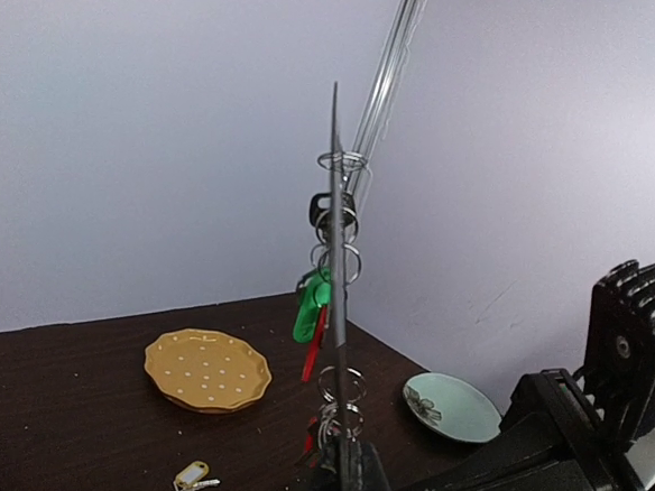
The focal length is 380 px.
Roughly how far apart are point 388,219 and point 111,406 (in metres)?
0.695

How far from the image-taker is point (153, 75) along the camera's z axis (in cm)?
50.5

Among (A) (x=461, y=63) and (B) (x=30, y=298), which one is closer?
(B) (x=30, y=298)

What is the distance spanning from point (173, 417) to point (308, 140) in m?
0.603

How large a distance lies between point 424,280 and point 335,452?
2.531ft

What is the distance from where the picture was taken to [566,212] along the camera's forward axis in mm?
614

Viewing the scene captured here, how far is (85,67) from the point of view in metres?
0.424

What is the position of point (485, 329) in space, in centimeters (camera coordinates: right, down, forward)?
(32.8, 17.2, 72.5)

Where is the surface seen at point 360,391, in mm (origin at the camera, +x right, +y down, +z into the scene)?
(56, 251, 612)

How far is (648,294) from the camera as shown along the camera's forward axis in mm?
72

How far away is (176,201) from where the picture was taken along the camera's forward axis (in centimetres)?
62.3

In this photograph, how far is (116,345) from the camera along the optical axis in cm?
52.7

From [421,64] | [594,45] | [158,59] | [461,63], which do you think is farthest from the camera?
[421,64]

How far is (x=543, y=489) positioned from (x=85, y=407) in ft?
1.634

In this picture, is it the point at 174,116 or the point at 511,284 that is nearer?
the point at 174,116

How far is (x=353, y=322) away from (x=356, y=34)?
70.0 centimetres

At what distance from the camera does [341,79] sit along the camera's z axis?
794mm

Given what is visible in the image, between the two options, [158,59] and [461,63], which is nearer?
[158,59]

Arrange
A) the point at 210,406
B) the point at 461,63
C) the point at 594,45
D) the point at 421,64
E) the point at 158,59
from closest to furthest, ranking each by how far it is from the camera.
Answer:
1. the point at 210,406
2. the point at 158,59
3. the point at 594,45
4. the point at 461,63
5. the point at 421,64

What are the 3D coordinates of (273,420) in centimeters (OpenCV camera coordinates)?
(-7.8, 24.5, 48.8)

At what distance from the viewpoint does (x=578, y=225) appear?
599 millimetres

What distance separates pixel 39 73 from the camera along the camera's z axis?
0.377 m

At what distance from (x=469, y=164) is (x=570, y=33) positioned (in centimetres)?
37.0
